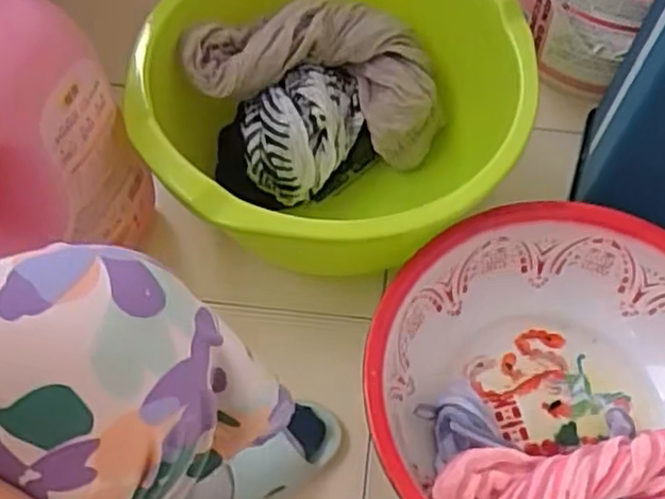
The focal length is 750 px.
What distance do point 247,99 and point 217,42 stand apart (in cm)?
6.6

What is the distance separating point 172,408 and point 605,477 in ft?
1.432

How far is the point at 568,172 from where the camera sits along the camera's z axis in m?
0.966

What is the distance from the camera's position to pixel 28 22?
620 mm

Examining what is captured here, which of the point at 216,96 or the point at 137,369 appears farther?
the point at 216,96

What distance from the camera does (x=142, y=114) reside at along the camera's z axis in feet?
2.307

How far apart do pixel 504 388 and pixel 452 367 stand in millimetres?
59

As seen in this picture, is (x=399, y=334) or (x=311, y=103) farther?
(x=311, y=103)

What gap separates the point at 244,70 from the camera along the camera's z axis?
0.830 metres

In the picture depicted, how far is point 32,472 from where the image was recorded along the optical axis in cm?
32.5

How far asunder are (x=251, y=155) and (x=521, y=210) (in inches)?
11.43

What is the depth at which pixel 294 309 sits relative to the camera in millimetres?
827

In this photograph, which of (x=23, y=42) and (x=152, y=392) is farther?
(x=23, y=42)

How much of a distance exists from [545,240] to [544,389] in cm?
15.6

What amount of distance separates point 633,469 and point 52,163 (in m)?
0.579

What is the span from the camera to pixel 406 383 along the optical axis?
2.423 feet

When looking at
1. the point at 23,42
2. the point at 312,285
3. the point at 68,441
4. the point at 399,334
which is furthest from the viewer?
the point at 312,285

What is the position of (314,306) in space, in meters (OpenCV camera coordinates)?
(-0.019, 0.064, 0.825)

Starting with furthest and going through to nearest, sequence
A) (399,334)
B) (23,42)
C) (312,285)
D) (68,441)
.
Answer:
(312,285) > (399,334) > (23,42) > (68,441)

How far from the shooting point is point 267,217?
2.207 feet

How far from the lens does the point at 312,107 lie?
2.699ft

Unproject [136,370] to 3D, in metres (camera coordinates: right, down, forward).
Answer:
(-0.083, 0.052, 0.321)

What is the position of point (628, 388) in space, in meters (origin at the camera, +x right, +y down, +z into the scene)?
(0.319, 0.150, 0.785)
